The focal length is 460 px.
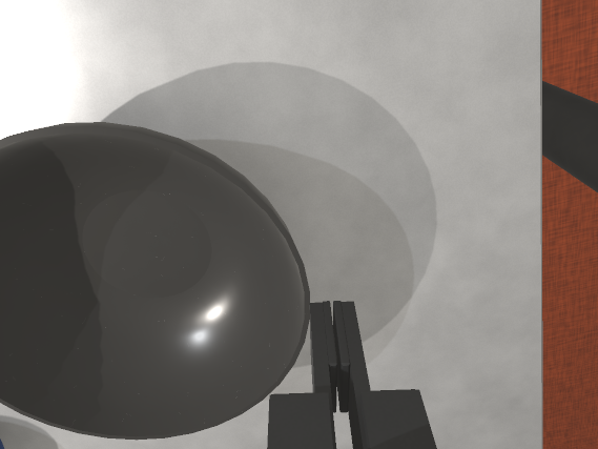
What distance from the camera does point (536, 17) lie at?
24.4cm

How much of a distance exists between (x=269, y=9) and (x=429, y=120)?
108mm

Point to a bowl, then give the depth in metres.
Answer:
[125,282], 0.306 metres

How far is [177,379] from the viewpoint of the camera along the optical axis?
308mm

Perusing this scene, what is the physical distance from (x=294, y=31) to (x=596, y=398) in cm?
150.3

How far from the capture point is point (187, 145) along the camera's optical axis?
20.4 cm

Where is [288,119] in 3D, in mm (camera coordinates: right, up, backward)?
(-6, 60, -263)

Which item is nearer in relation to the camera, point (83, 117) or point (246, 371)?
point (83, 117)

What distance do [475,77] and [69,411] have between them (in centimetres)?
31.0

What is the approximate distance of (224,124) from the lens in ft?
0.862

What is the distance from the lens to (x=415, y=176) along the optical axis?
0.285m

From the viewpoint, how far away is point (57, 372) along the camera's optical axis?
0.291 meters

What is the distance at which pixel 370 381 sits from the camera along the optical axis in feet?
1.212

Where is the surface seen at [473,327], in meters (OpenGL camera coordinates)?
(0.131, -0.077, -0.348)

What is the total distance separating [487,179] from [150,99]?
20.6 cm

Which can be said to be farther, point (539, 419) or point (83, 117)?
point (539, 419)

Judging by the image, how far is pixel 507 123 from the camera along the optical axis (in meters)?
0.271

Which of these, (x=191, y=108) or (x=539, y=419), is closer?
(x=191, y=108)
